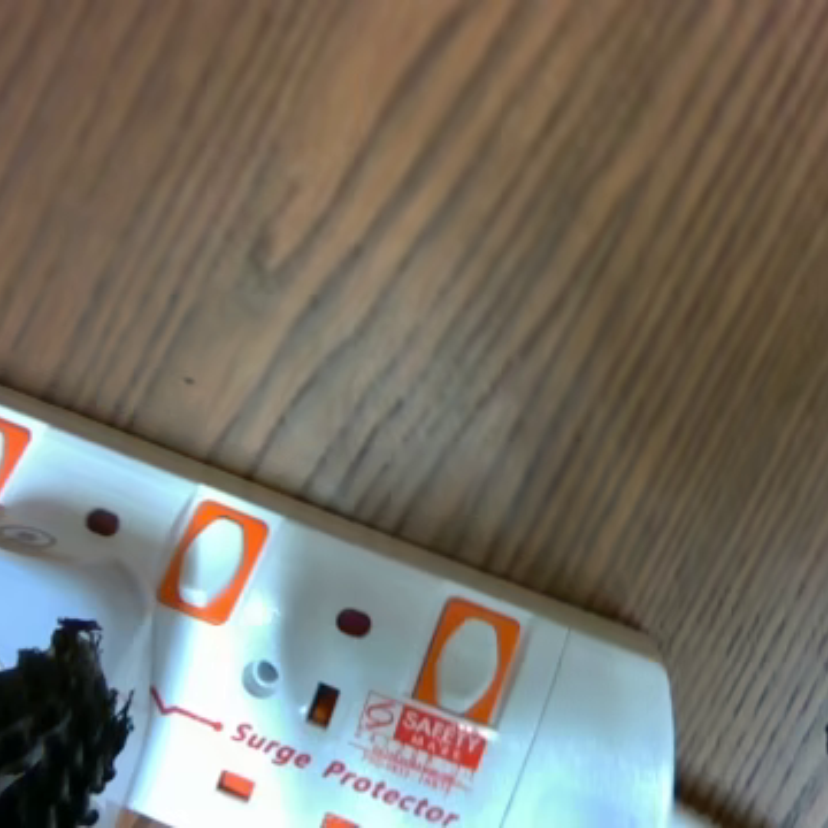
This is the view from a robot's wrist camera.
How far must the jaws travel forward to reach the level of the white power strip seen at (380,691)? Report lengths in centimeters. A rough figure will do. 4 centimeters.
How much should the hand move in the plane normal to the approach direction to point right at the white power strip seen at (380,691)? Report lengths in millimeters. 22 millimeters left, 37 millimeters down.
